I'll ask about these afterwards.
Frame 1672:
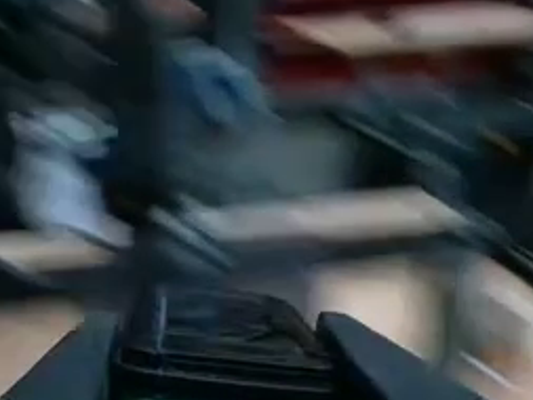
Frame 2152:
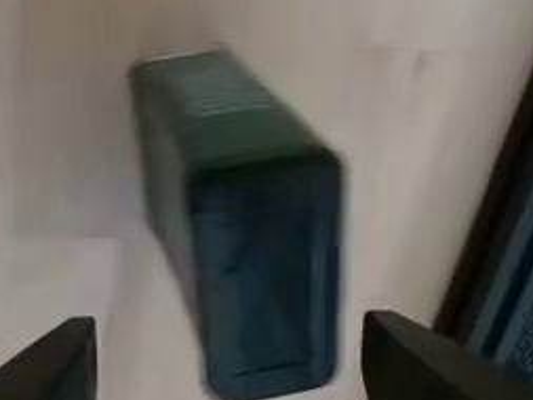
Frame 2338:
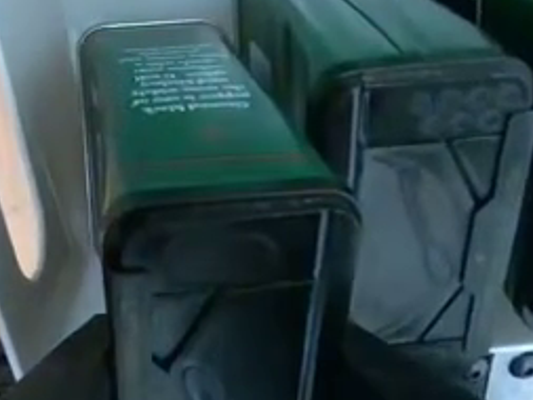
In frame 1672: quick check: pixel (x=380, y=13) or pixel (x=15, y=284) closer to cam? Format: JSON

{"answer": "pixel (x=15, y=284)"}

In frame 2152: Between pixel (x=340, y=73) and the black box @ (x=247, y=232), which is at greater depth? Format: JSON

{"answer": "pixel (x=340, y=73)"}

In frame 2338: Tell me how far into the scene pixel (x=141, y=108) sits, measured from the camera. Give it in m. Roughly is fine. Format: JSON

{"answer_m": 0.1}

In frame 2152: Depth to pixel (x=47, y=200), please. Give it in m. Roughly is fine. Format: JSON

{"answer_m": 0.2}

